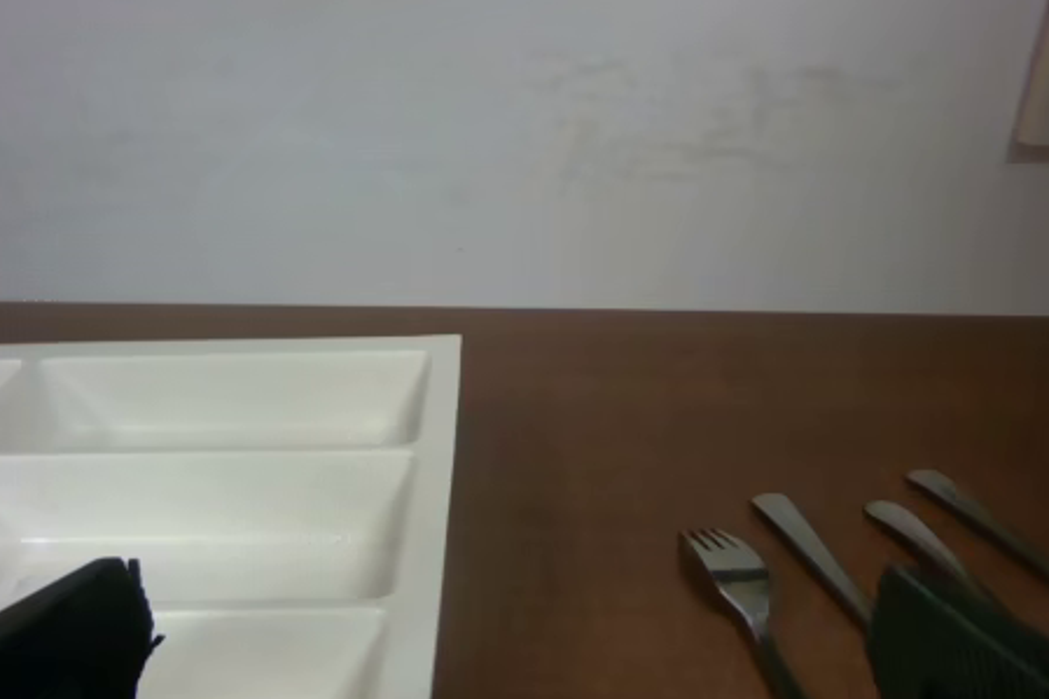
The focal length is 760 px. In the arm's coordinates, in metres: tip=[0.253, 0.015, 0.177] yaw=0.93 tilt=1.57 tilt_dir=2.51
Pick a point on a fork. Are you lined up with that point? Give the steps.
Fork: pixel (732, 564)
Where the gripper would land, going straight down: below the picture
Gap right in the picture ≈ 0.105 m
Gap up in the picture ≈ 0.206 m
Picture right, in the arm's axes = (cos(yaw), sin(yaw)) = (cos(0.93), sin(0.93)) = (0.598, 0.802)
Picture up, in the arm's axes = (-sin(yaw), cos(yaw)) = (-0.802, 0.598)
Move = gap right × picture right + gap up × picture up = 0.105 × (0.598, 0.802) + 0.206 × (-0.802, 0.598) = (-0.102, 0.207) m
Goal = tip + move = (0.253, 0.015) + (-0.102, 0.207) = (0.151, 0.222) m
Distance to move = √((-0.102)² + 0.207²) = 0.231 m
Lined up (within 0.02 m)? 0.231 ≥ 0.02, so no
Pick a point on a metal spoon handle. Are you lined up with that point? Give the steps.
Metal spoon handle: pixel (931, 482)
Where the gripper would land, going straight down: below the picture
Gap right in the picture ≈ 0.232 m
Gap up in the picture ≈ 0.271 m
Picture right, in the arm's axes = (cos(yaw), sin(yaw)) = (cos(0.93), sin(0.93)) = (0.598, 0.802)
Picture up, in the arm's axes = (-sin(yaw), cos(yaw)) = (-0.802, 0.598)
Move = gap right × picture right + gap up × picture up = 0.232 × (0.598, 0.802) + 0.271 × (-0.802, 0.598) = (-0.079, 0.348) m
Goal = tip + move = (0.253, 0.015) + (-0.079, 0.348) = (0.174, 0.363) m
Distance to move = √((-0.079)² + 0.348²) = 0.357 m
Lined up (within 0.02 m)? 0.357 ≥ 0.02, so no
